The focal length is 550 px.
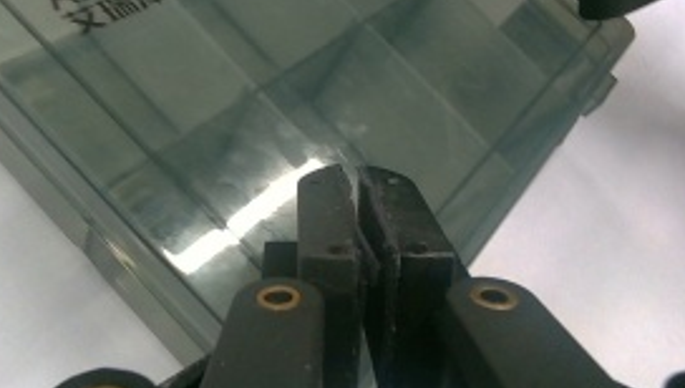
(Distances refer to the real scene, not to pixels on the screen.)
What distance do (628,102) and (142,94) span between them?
10.32 inches

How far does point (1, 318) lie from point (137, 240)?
0.161ft

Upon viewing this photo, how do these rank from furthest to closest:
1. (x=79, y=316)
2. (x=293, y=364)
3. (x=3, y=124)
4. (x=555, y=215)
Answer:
(x=555, y=215) → (x=79, y=316) → (x=3, y=124) → (x=293, y=364)

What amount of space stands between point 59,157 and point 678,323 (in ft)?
0.791

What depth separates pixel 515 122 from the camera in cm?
17.7

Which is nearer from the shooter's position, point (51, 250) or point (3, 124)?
point (3, 124)

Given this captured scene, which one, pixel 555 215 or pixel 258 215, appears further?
pixel 555 215

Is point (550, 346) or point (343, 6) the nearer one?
point (550, 346)

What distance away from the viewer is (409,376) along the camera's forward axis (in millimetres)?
81

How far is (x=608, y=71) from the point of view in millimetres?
207

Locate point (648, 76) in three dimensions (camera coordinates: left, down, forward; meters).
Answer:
(-0.168, -0.065, 0.318)

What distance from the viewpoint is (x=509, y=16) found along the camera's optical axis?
207 millimetres

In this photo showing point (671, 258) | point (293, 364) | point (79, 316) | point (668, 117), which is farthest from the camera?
point (668, 117)

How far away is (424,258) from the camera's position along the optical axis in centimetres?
7.7

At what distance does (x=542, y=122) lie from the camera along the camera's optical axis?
0.181 metres

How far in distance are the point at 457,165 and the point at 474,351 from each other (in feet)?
0.321

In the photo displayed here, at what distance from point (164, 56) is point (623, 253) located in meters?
0.203

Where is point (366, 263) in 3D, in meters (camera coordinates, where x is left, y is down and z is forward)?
(-0.004, 0.011, 0.087)

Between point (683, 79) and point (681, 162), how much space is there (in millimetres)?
70

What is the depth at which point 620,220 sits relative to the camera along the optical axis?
0.249 meters

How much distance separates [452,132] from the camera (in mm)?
164

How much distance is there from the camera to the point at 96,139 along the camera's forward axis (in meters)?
0.112

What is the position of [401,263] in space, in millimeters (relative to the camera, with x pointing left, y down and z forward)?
(-8, 10, 77)
